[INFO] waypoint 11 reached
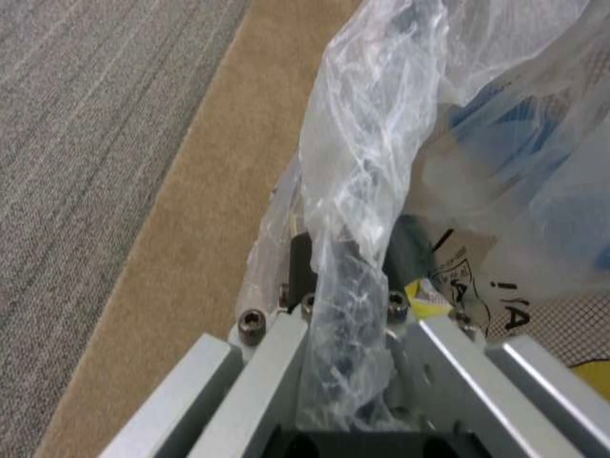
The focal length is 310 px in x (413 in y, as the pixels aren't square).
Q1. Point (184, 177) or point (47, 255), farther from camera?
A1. point (184, 177)

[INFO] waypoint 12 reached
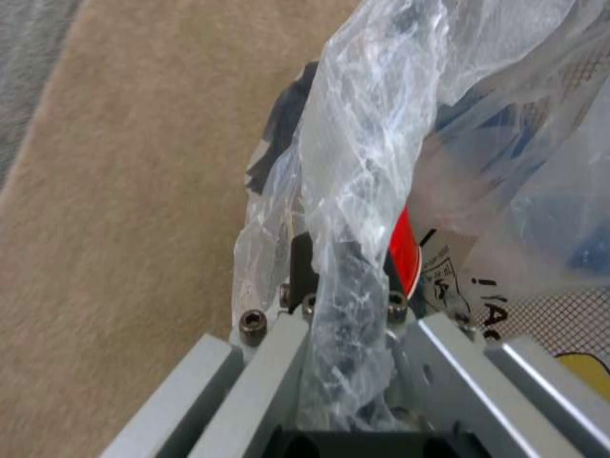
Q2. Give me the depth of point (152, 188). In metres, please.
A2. roughly 0.388 m

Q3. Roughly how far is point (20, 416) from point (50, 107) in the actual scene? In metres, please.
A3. roughly 0.261 m

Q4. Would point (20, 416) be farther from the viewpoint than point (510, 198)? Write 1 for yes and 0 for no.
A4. 1

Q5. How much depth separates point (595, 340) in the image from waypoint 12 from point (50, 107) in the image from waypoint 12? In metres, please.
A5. roughly 0.188 m

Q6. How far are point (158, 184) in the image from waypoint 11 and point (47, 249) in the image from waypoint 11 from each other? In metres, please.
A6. roughly 0.167 m

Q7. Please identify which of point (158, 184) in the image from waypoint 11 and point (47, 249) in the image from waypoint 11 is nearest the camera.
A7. point (47, 249) in the image from waypoint 11

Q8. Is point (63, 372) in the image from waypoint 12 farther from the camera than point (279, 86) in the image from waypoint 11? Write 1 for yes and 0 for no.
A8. 0

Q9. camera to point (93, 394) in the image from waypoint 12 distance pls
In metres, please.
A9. roughly 0.329 m

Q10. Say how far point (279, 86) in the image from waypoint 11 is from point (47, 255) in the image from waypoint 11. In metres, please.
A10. roughly 0.477 m

